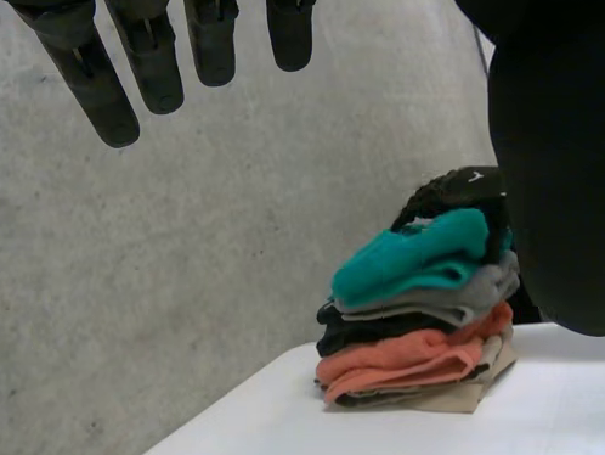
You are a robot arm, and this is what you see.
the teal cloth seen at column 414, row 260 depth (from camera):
56 cm
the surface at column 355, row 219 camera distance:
129 cm
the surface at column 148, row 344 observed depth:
74 cm
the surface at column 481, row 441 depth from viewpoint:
46 cm
